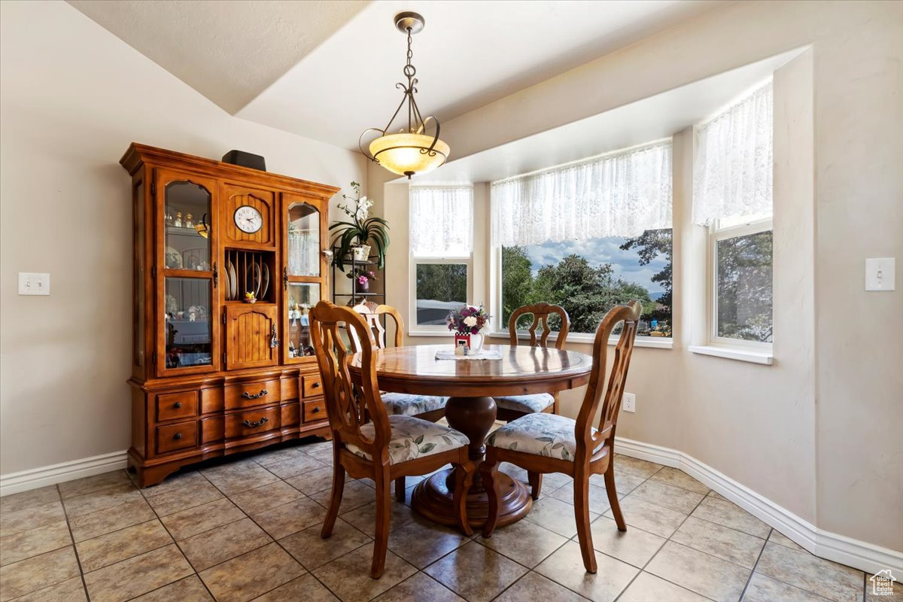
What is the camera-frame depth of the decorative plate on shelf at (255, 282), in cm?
296.9
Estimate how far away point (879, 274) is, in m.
1.64
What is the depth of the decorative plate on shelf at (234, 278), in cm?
286.7
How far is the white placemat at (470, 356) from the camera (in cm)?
226.6
